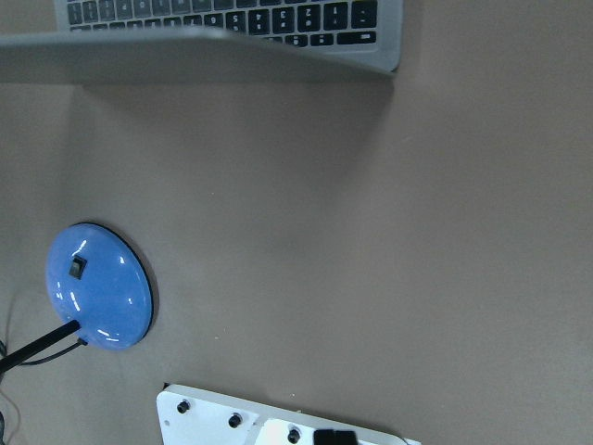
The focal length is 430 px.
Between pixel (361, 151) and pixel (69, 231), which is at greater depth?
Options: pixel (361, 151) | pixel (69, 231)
pixel (69, 231)
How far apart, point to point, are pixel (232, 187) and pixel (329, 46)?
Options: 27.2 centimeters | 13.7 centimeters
13.7 centimeters
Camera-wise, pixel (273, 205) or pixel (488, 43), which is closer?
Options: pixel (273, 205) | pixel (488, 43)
pixel (488, 43)
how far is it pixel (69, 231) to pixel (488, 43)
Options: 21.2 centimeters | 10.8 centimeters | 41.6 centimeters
41.6 centimeters
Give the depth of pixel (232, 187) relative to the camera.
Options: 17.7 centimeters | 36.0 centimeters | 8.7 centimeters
36.0 centimeters
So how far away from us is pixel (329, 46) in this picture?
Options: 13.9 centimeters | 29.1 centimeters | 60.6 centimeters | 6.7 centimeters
29.1 centimeters
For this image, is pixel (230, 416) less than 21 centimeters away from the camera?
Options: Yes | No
No
